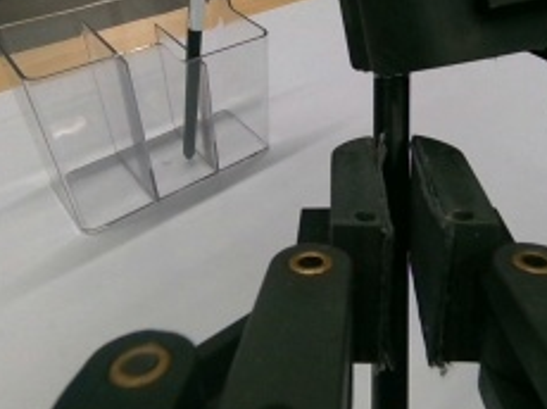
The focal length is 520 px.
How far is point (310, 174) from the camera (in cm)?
33.4
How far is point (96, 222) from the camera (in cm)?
28.6
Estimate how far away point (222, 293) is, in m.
0.26
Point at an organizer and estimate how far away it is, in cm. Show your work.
Pixel: (93, 98)
Edges: (36, 133), (265, 39)
Size in pixels = sqrt((265 - 36)^2 + (133 - 39)^2) = 248 px
True size: about 12.6 cm
Distance from the camera = focal length * true size / size in pixels = 520 * 12.6 / 248 = 26.4 cm
